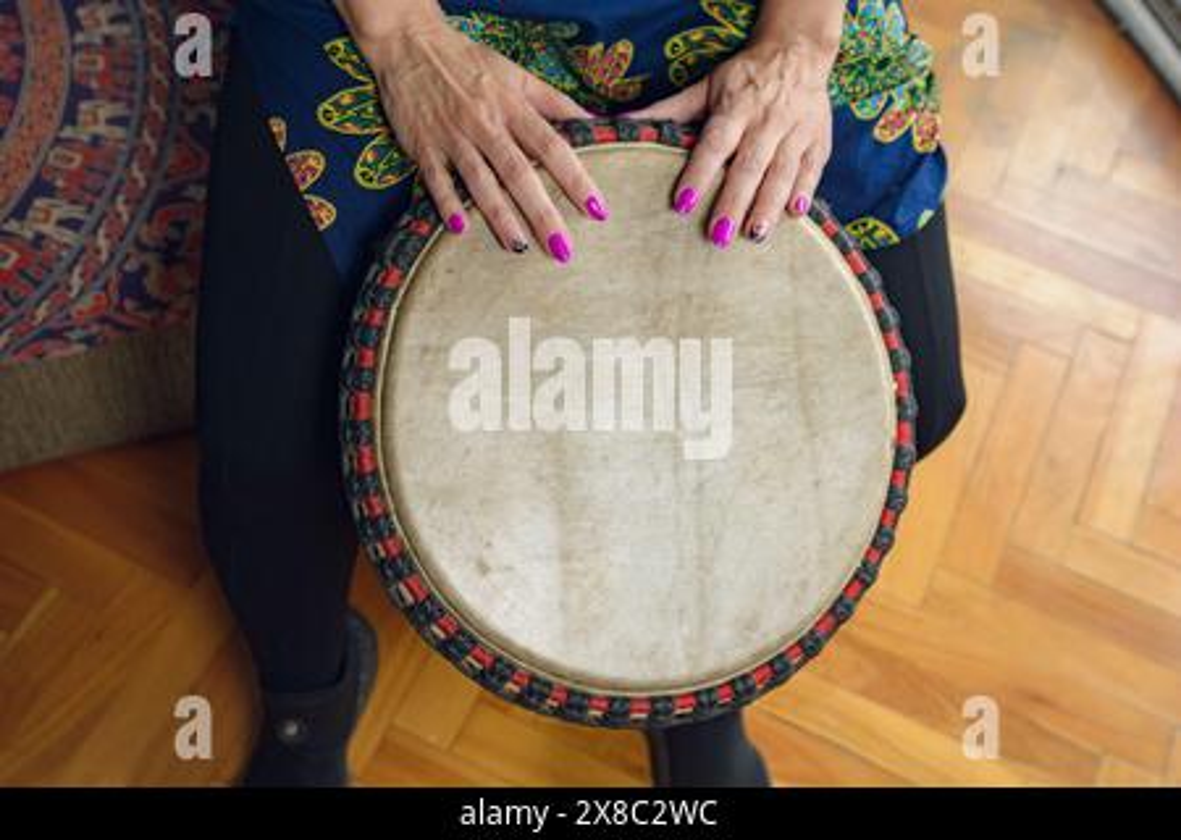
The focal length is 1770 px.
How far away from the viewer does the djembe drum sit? 1.13 m
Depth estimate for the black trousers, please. 1.23 m
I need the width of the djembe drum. 0.36 m
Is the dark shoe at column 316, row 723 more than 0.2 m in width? no
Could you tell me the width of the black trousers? 0.44 m
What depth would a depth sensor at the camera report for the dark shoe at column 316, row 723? 1.43 m
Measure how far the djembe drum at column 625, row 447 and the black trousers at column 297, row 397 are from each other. 0.25 m
